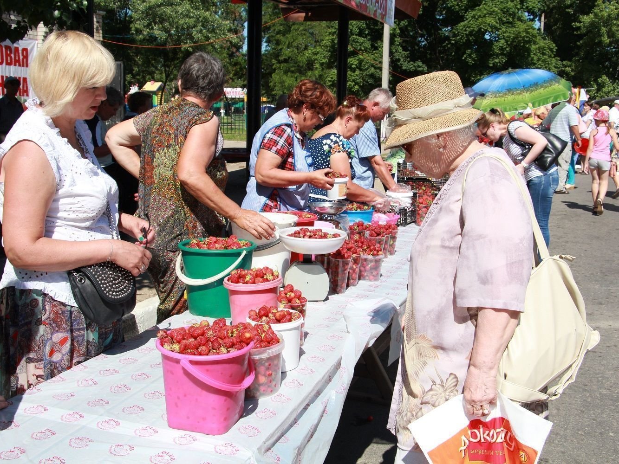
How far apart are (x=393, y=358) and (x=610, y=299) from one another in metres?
4.40

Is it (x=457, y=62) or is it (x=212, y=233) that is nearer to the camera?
(x=212, y=233)

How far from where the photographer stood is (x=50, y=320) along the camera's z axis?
6.55 feet

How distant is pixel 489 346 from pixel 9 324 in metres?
1.62

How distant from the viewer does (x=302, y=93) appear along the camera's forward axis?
3639mm

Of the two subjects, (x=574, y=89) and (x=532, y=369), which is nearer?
(x=532, y=369)

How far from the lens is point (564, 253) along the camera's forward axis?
26.4 feet

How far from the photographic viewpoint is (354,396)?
3888mm

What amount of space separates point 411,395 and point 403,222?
332 centimetres

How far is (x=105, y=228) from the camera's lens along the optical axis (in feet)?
7.02

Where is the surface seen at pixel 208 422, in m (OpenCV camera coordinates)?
(-0.29, 0.54, 1.62)

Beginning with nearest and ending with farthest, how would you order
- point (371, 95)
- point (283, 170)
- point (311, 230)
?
point (311, 230) → point (283, 170) → point (371, 95)

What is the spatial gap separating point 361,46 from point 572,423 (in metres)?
29.2

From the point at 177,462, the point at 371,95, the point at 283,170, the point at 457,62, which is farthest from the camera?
the point at 457,62

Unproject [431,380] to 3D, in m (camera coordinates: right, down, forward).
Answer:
(0.42, 0.51, 1.95)

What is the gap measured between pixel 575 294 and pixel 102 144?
5538 mm

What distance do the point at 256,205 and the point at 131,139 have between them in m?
0.90

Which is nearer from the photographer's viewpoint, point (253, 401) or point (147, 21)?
point (253, 401)

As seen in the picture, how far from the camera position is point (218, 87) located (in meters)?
3.06

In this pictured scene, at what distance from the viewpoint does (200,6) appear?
28.4 m

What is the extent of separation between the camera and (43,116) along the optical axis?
1934 mm

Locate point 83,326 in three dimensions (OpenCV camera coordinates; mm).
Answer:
(-826, 347, 2072)

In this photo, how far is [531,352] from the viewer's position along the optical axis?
178cm
